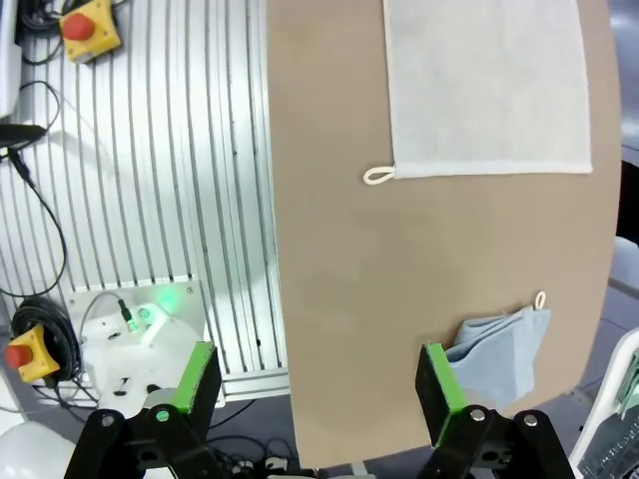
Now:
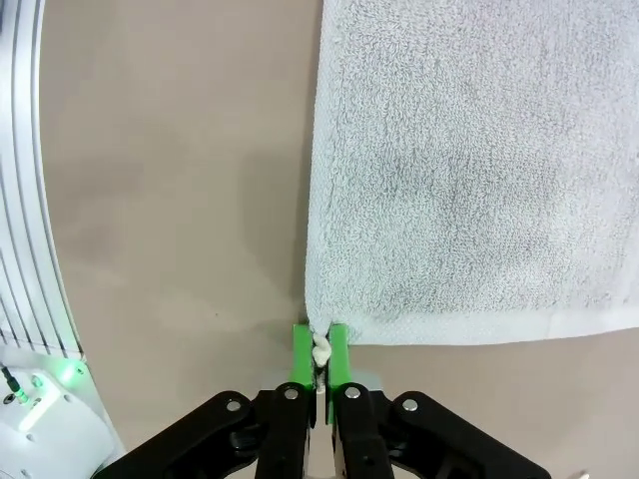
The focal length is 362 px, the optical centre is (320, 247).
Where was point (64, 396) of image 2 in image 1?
[170, 319]
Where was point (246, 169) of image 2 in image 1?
[368, 115]
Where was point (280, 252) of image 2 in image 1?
[379, 144]
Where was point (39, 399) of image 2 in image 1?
[149, 325]
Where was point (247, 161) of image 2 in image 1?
[368, 112]
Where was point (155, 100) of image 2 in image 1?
[335, 89]
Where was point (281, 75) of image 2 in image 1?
[378, 85]
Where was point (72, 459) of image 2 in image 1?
[184, 365]
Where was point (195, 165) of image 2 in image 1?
[350, 113]
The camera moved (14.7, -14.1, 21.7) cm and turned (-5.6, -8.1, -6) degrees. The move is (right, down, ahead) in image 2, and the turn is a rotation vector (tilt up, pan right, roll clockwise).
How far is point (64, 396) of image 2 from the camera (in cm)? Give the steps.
Match in image 1: (170, 319)
Lens distortion: too large to triangulate
Depth ≈ 33.0 cm
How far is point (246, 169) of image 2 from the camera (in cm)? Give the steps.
Match in image 1: (368, 115)
Lens distortion: too large to triangulate
Depth ≈ 12.9 cm
